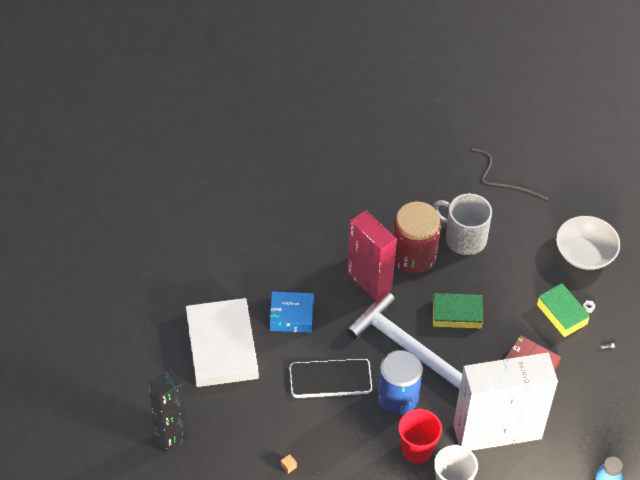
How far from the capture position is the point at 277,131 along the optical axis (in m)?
3.221

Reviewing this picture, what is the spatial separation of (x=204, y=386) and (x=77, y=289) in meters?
0.325

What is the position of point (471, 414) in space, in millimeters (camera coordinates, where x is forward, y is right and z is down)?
(2696, 259, 298)

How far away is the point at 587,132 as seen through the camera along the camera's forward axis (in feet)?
10.607

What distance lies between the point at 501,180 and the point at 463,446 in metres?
0.618

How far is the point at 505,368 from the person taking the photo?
266.7 centimetres

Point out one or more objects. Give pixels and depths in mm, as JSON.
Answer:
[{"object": "box", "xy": [504, 401], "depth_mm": 2680}]

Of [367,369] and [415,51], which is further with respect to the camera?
[415,51]

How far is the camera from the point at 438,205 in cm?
303.7

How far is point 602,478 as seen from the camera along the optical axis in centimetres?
267.2

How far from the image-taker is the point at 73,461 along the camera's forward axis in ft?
9.135

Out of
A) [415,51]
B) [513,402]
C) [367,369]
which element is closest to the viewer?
[513,402]

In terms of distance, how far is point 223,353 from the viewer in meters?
2.883

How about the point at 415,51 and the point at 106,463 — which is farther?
the point at 415,51

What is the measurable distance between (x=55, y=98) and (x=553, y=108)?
3.384 ft

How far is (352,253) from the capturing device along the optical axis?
9.691ft

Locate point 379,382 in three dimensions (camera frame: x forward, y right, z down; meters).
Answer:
(2.817, 0.106, 0.255)

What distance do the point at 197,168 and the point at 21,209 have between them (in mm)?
357
